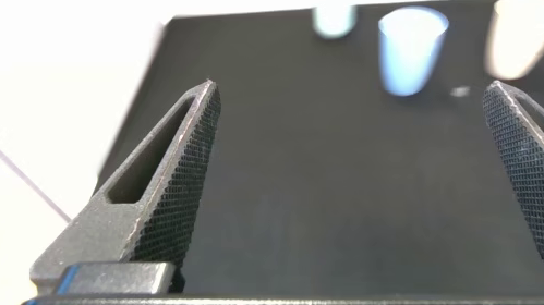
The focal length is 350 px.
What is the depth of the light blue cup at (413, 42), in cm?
48.3
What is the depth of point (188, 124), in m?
0.10
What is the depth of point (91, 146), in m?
0.48
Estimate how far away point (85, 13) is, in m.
0.50
